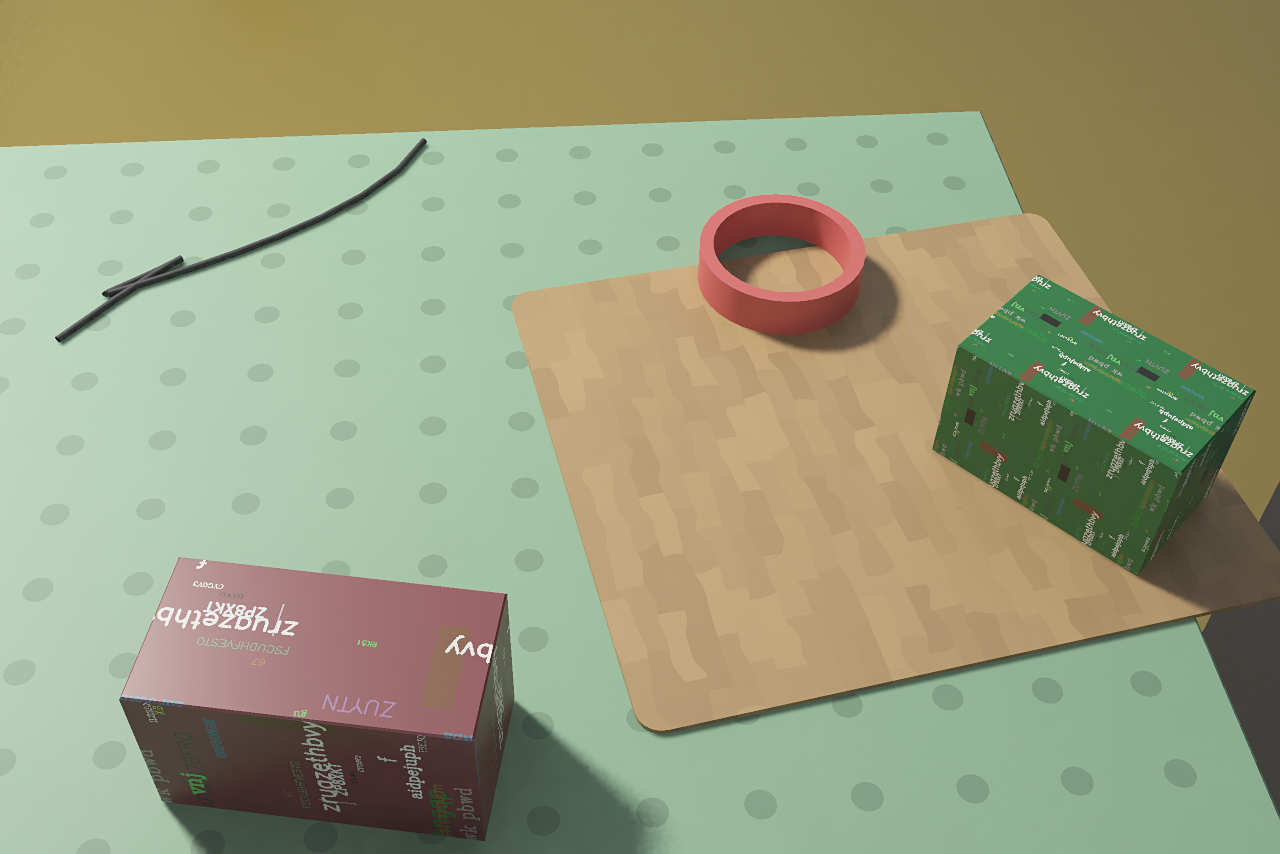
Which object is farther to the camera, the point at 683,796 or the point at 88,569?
the point at 88,569

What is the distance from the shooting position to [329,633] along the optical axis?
57.6 centimetres

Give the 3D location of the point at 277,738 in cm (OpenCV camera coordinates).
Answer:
(-13.6, 11.7, 56.1)

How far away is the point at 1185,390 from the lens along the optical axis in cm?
67.8

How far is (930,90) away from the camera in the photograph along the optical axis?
2.169 meters

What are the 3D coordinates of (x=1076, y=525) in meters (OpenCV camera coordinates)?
(0.207, 0.047, 0.707)

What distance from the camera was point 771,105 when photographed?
213.4 centimetres

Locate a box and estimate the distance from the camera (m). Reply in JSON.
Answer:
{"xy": [1089, 421], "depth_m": 0.665}

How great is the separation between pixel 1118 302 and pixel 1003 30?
61.8 centimetres

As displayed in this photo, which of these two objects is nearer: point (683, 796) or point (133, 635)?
point (683, 796)

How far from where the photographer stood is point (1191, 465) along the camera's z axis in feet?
2.138

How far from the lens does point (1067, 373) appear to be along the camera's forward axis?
0.684m

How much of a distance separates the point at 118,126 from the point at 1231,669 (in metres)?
1.577

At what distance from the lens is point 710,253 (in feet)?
2.666

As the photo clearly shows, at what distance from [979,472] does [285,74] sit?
1.667m

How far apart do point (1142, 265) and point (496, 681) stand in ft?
5.019

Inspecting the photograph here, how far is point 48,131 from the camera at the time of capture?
2053 mm

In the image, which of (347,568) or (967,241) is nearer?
(347,568)
